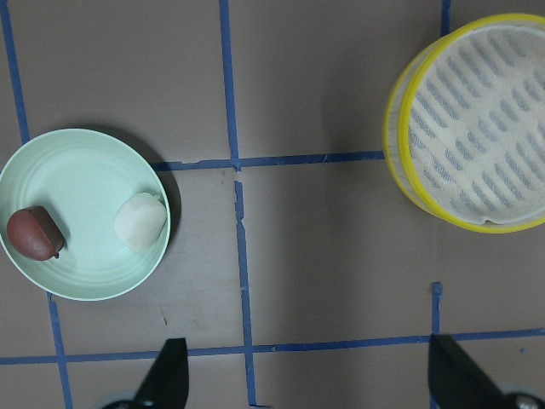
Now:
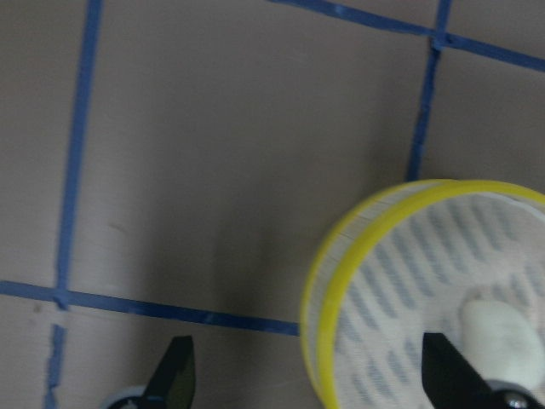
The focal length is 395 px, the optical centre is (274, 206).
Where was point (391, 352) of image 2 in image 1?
[447, 150]
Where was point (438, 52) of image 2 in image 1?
out of view
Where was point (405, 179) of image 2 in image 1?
[441, 35]
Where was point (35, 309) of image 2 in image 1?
[222, 174]
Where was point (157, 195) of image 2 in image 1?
[277, 86]
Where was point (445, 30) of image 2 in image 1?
out of view
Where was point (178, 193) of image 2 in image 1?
[290, 82]
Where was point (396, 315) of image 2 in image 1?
[447, 125]
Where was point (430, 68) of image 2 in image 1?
out of view
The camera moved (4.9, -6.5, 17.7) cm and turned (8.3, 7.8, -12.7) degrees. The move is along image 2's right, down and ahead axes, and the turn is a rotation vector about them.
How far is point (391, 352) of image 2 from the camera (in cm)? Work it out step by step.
Match in image 1: (447, 150)
Lens distortion: small
Corrected for the turn = (447, 150) rotated by (-8.3, -7.8, 12.7) degrees = (387, 240)
Shift in y = 240 − 352 = -112 px
Pixels from centre = 240 − 206 = 34 px
Depth = (focal length × move down − pixels from centre × move ahead) ÷ shift = (395 × (-6.5) − 34 × 17.7) ÷ (-112) = (-2567.5 − 601.8) ÷ (-112) = -3169.3 ÷ (-112) = 28.3 cm
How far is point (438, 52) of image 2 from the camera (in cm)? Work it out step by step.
Match in image 1: out of view, so can't triangulate
Depth by eye ≈ 30.5 cm
